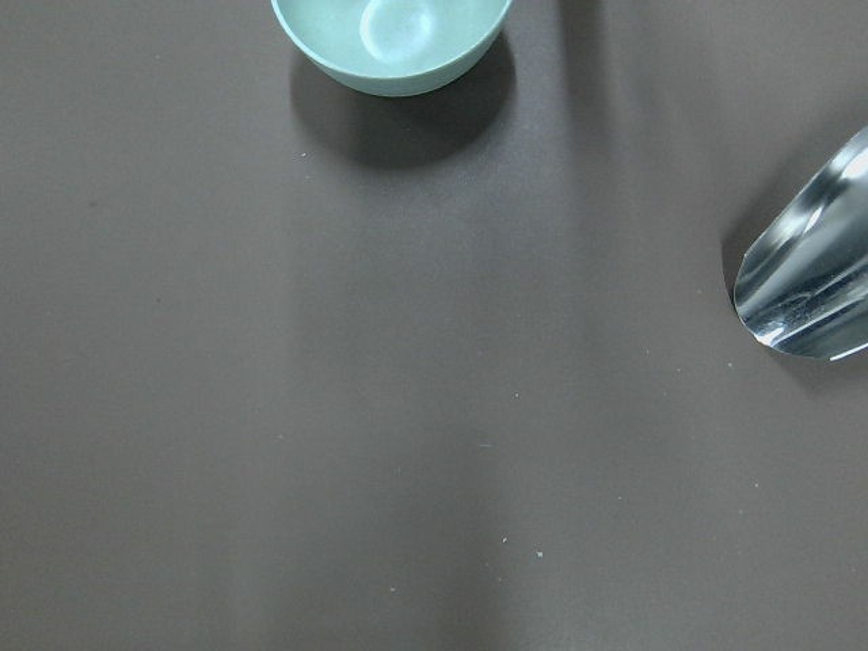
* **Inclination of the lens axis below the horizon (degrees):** 80°
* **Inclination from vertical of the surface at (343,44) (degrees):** 54°
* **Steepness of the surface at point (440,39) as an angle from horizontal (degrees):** 8°
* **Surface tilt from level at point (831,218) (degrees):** 19°
